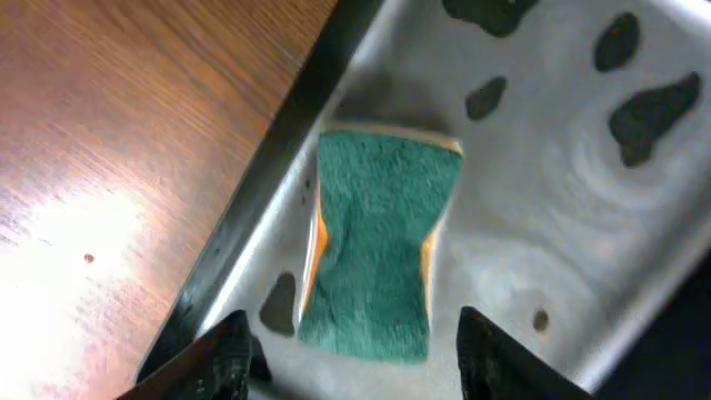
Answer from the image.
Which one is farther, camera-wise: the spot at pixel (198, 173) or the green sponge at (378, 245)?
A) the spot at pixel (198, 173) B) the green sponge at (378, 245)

A) the spot at pixel (198, 173)

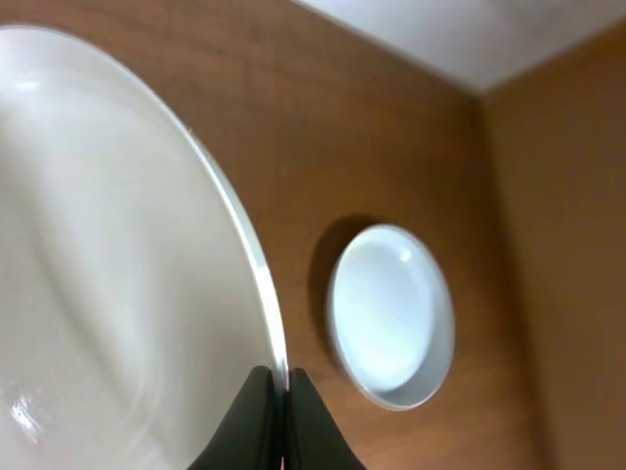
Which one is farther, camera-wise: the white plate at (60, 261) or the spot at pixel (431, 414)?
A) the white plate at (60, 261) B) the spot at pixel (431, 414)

B) the spot at pixel (431, 414)

